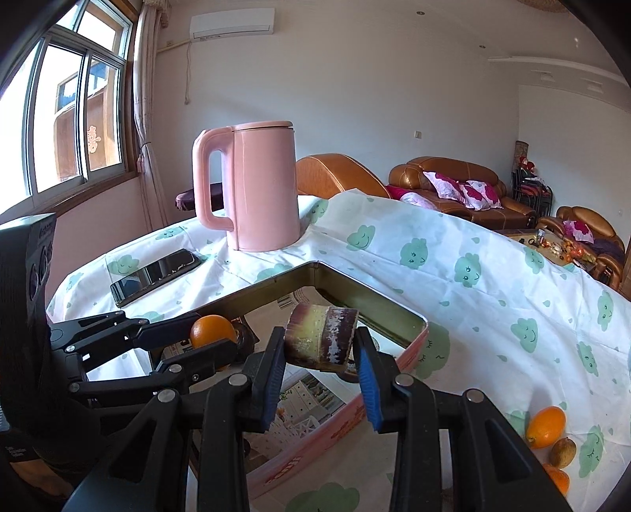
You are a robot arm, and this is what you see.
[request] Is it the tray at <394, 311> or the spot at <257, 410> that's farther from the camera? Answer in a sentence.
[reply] From the camera's viewpoint, the farther of the tray at <394, 311> and the spot at <257, 410> is the tray at <394, 311>.
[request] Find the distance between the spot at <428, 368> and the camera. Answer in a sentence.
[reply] The spot at <428, 368> has a depth from the camera of 19.4 cm.
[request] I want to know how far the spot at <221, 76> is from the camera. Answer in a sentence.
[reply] The spot at <221, 76> is at a depth of 159.0 cm.
